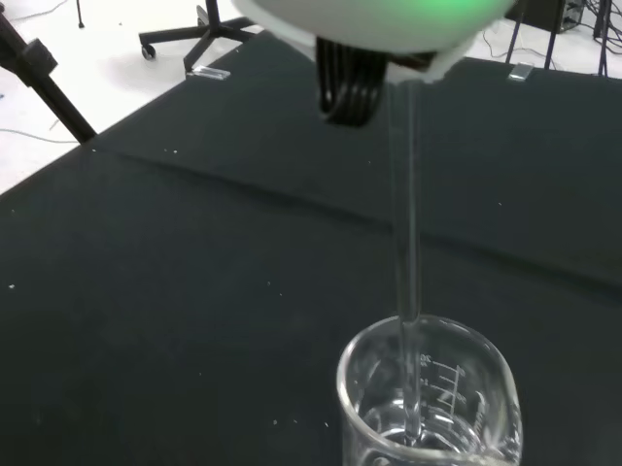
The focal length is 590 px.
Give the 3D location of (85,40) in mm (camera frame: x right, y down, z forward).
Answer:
(-1072, -910, 2808)

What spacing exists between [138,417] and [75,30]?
9.843 ft

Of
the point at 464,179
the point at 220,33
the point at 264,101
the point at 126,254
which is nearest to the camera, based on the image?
the point at 126,254

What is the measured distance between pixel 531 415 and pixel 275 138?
35.1cm

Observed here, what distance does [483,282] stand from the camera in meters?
0.408

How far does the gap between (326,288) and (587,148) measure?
288 mm

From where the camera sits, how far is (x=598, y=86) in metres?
0.621

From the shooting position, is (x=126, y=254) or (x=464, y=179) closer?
(x=126, y=254)

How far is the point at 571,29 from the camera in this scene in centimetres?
258.9

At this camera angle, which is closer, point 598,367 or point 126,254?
point 598,367

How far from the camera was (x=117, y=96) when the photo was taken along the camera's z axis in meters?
2.328

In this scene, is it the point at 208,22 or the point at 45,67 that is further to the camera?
the point at 208,22

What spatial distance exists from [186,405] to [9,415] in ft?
0.335

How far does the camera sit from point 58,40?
2831mm

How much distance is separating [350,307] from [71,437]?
18.3 cm

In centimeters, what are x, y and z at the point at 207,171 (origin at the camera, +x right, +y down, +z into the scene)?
(-9.6, -5.7, 53.6)

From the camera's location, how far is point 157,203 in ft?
1.643

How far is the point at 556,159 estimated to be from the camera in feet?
1.706

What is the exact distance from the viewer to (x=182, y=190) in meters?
0.514

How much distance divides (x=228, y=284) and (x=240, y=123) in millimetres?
236

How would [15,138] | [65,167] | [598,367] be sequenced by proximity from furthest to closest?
[15,138]
[65,167]
[598,367]

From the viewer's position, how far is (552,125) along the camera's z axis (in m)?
0.566

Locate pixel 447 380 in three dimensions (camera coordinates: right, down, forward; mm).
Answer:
(60, 66, 268)
